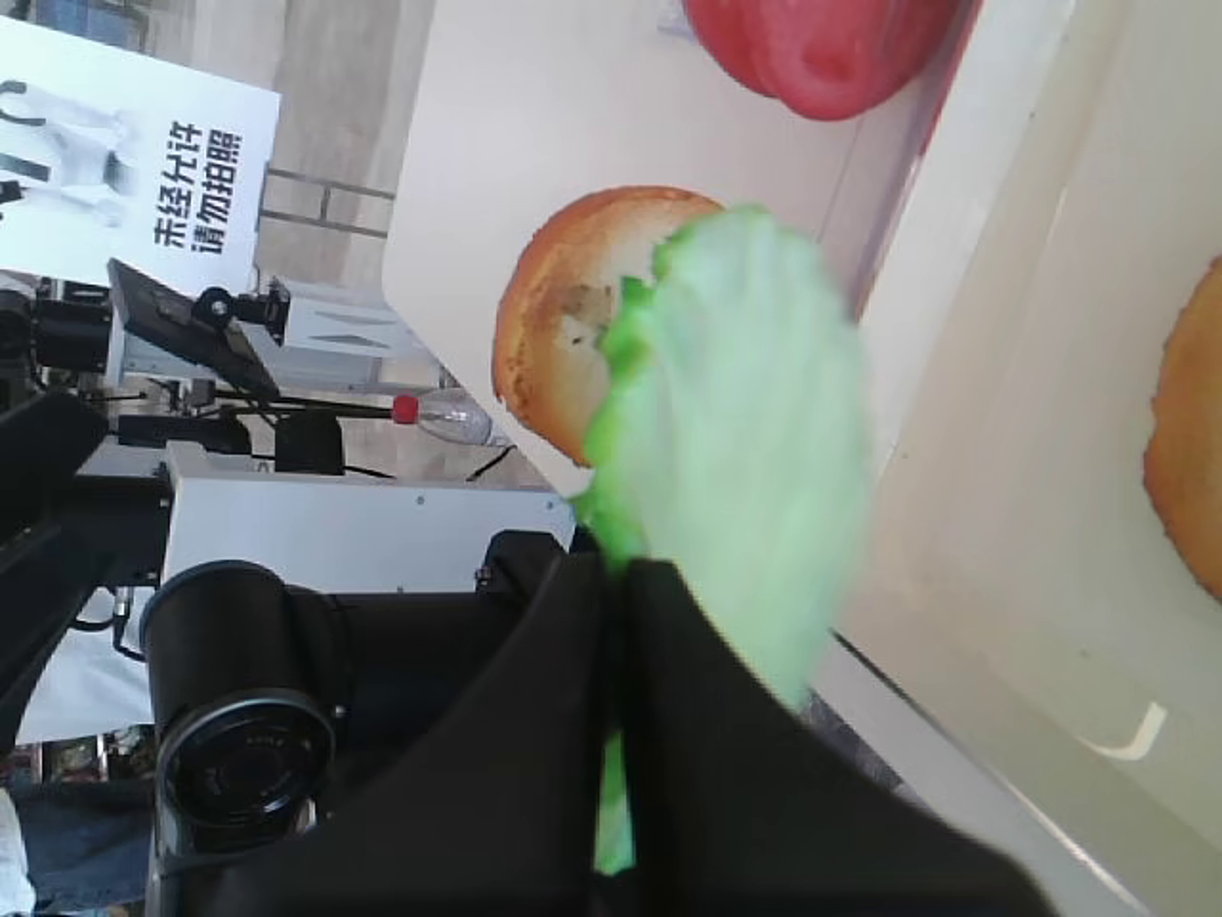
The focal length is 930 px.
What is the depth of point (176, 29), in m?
4.74
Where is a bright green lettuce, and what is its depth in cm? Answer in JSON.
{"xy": [728, 430], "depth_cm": 15.8}
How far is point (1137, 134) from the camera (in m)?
0.23
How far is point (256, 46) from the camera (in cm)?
433.1
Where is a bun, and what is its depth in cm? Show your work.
Position in the image: (562, 295)
Opposite edges: (521, 421), (643, 187)
Apparent size = √((643 - 521)² + (421 - 187)²) = 264 px
Actual size ≈ 8.0 cm
Depth = focal length × actual size / apparent size = 930 × 8.0 / 264 = 28.2 cm
